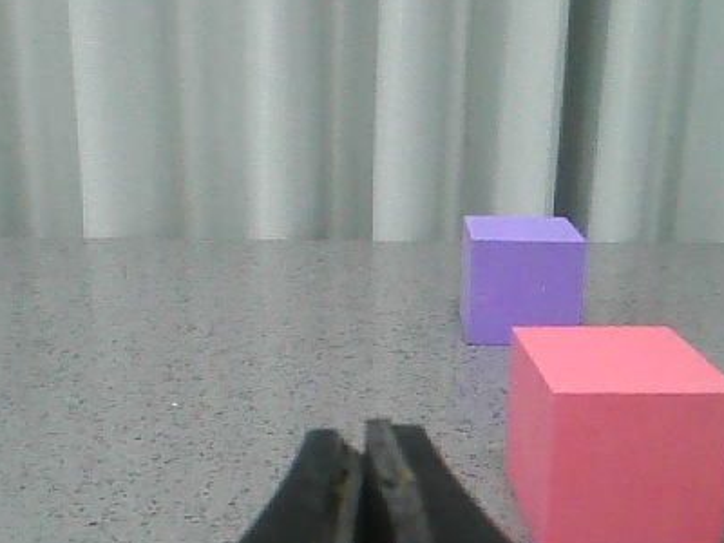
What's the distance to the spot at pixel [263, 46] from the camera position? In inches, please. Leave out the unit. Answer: 26.2
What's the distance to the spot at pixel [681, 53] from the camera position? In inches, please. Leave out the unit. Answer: 27.7
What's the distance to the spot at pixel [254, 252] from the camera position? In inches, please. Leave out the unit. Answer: 26.6
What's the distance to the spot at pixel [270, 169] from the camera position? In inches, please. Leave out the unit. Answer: 27.4
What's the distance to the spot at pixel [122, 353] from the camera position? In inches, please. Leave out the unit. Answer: 18.5
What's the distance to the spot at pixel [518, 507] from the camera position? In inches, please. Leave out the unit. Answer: 12.8
